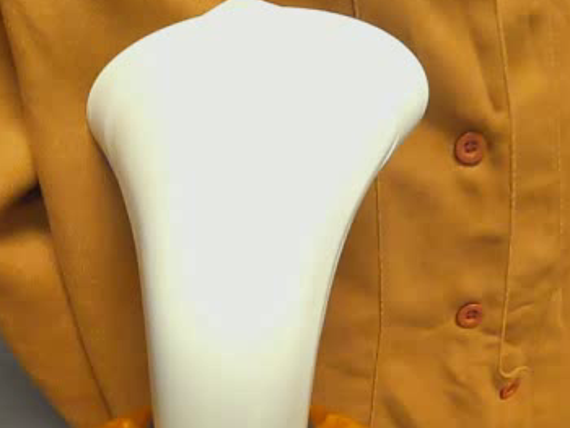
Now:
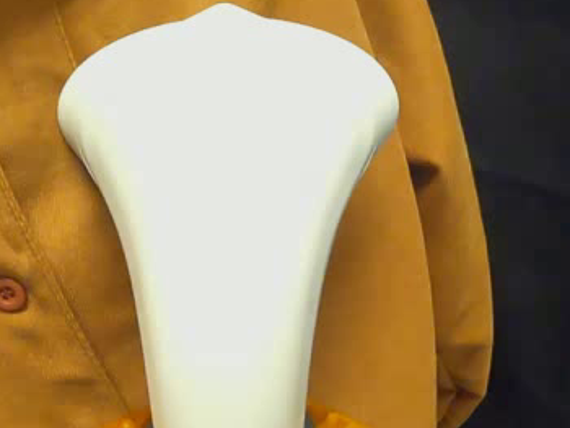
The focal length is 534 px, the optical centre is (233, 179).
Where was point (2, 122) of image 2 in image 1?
[501, 6]
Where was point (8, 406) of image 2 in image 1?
[425, 254]
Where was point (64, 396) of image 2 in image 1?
[472, 249]
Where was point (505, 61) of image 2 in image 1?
out of view
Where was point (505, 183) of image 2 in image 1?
out of view
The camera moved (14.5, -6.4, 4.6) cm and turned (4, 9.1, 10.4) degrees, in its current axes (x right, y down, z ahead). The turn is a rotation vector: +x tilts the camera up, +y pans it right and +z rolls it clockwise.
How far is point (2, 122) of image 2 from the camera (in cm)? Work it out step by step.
Match in image 1: (501, 6)
Lens distortion: too large to triangulate
Estimated depth ≈ 16.9 cm
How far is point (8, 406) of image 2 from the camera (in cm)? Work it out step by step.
Match in image 1: (425, 254)
Lens distortion: too large to triangulate
Estimated depth ≈ 18.4 cm
